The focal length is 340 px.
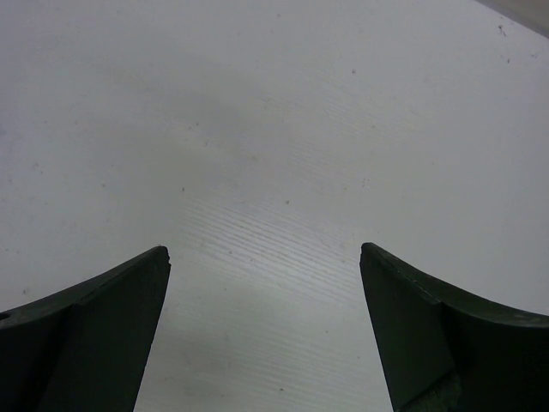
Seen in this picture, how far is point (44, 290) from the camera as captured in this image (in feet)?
0.777

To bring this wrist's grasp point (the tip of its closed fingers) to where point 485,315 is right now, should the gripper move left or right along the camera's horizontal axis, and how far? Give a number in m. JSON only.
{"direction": "right", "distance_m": 0.049}

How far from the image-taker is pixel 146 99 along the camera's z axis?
284mm

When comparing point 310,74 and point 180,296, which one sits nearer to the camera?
point 180,296

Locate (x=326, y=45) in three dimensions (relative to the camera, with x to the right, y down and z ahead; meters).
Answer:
(0.050, -0.163, 0.336)

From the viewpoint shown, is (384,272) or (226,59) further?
(226,59)

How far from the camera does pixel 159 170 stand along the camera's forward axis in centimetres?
27.3

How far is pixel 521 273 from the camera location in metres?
0.328

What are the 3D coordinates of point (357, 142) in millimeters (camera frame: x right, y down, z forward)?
(76, -63, 319)

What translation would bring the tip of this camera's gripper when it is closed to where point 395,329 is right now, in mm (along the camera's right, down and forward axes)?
(42, 19, -44)

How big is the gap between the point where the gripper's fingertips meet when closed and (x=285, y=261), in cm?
13.3

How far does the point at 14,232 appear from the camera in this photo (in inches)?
9.48

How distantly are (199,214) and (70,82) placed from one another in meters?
0.150

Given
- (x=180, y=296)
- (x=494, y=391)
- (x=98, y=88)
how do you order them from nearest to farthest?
(x=494, y=391), (x=180, y=296), (x=98, y=88)

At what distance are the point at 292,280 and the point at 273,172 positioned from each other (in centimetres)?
9.3

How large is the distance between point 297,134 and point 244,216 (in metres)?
0.090

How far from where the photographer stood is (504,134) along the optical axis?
1.191ft

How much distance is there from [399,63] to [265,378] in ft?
1.068

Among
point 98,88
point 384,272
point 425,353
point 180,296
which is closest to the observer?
point 425,353

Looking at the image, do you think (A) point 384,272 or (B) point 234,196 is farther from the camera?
(B) point 234,196

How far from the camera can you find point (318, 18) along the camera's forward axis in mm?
342

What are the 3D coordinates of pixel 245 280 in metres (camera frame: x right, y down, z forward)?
(-0.024, 0.057, 0.269)

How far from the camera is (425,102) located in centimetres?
34.8

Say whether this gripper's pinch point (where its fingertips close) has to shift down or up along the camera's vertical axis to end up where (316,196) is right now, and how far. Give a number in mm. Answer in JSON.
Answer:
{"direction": "up", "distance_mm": 29}

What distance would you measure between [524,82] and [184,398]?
47.5 cm

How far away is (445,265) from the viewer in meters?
0.311

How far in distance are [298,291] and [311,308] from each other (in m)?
0.018
